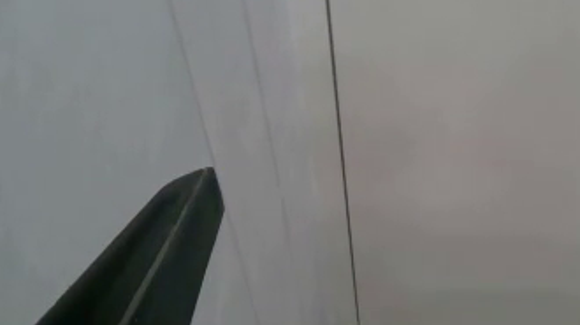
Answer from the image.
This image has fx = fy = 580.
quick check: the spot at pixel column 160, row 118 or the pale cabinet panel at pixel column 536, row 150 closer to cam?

The spot at pixel column 160, row 118

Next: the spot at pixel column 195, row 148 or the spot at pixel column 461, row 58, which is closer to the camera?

The spot at pixel column 195, row 148

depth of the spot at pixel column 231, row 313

~34.2 centimetres

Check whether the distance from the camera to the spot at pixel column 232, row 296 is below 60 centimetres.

Yes

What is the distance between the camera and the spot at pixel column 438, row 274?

~63.7 centimetres

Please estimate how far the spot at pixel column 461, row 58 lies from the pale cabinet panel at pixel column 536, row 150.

~12.2 centimetres

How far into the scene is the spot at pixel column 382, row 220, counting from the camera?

~60.0 centimetres

